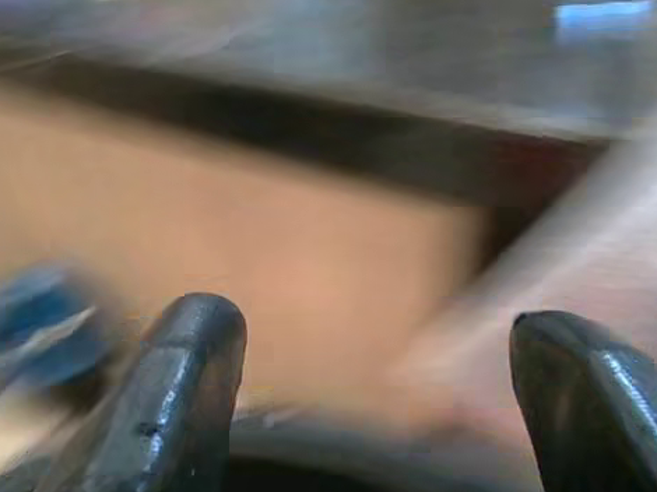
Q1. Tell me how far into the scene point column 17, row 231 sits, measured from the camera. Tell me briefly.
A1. I'd estimate 878 mm.

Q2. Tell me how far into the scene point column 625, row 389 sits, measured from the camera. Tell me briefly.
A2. I'd estimate 69 mm.

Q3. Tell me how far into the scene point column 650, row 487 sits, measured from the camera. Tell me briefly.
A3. I'd estimate 60 mm.

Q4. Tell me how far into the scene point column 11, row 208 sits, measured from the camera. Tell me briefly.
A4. I'd estimate 851 mm.

